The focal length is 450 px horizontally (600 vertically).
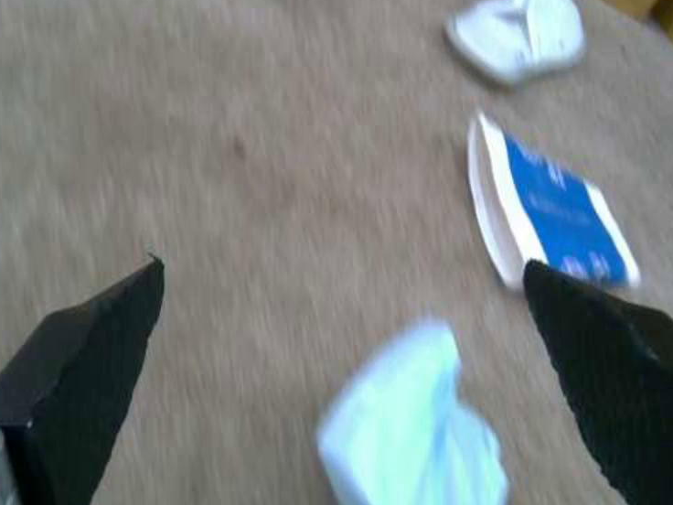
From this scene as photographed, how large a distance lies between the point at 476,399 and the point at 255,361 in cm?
12.7

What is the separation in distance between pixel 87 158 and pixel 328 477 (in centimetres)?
17.0

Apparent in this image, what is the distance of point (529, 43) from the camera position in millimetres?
485

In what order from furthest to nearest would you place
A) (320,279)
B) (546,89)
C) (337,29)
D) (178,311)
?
(546,89)
(337,29)
(320,279)
(178,311)

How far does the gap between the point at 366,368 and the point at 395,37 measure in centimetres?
26.4

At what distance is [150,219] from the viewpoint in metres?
0.220

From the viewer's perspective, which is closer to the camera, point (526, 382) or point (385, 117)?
point (526, 382)

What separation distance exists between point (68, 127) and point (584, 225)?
337 mm

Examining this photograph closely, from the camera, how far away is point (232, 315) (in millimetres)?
213

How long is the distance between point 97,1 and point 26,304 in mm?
173

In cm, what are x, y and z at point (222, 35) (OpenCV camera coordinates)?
(-8.2, -11.5, 31.4)

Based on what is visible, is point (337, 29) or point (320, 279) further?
point (337, 29)

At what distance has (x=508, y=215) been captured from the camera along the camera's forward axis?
0.988ft

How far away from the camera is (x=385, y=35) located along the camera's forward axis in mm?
405

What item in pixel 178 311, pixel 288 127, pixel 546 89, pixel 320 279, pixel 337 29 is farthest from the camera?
pixel 546 89

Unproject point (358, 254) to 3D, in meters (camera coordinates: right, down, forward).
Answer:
(0.012, 0.001, 0.266)

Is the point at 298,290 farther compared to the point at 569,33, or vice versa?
the point at 569,33

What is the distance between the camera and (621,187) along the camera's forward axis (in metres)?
0.446

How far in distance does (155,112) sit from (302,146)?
91 millimetres

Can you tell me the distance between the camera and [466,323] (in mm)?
274

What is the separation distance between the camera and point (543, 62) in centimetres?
49.9

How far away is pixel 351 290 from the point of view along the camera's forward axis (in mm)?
250

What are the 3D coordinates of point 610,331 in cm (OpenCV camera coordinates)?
(5.6, 1.2, 9.4)
